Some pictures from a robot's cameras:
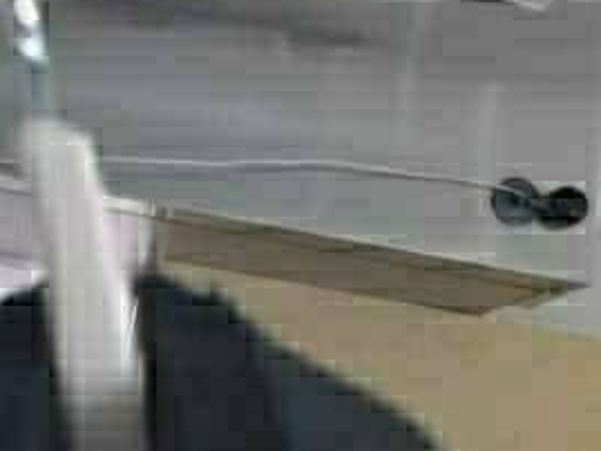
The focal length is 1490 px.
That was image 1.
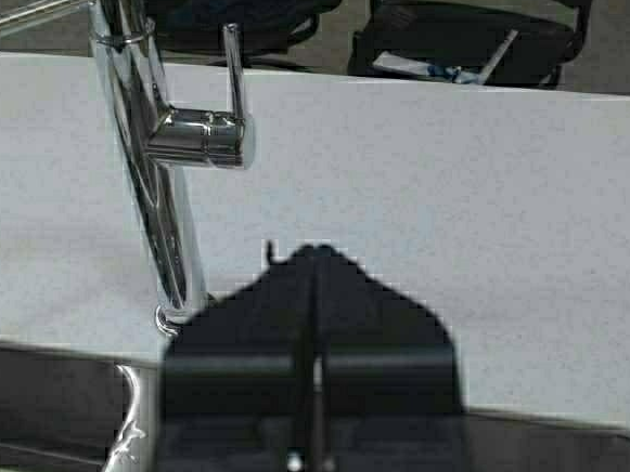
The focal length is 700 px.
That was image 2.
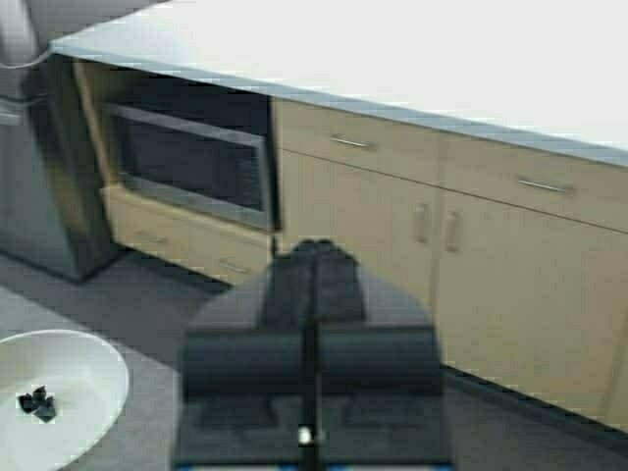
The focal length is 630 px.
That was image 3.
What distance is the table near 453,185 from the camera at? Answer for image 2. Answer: 0.71 m
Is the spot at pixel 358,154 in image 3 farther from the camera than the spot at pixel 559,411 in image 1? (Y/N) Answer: N
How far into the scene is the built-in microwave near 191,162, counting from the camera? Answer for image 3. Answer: 1.86 m
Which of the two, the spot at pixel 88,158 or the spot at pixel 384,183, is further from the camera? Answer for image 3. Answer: the spot at pixel 88,158
